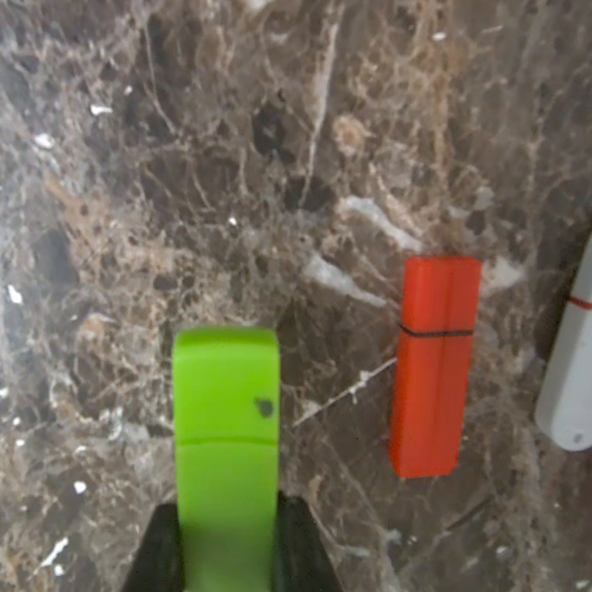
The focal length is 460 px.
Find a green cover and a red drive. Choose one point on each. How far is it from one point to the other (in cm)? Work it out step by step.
Green cover: at (225, 360), depth ≈ 7.6 cm
Red drive: at (440, 288), depth ≈ 11.1 cm
Offset in the image plane ≈ 5.2 cm
Depth offset = 11.1 - 7.6 = 3.5 cm
Total distance = sqrt(offset in the image plane^2 + depth offset^2) = sqrt(5.2^2 + 3.5^2) = 6.3 cm
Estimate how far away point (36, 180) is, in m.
0.104
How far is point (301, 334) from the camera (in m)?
0.119
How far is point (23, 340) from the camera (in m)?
0.112
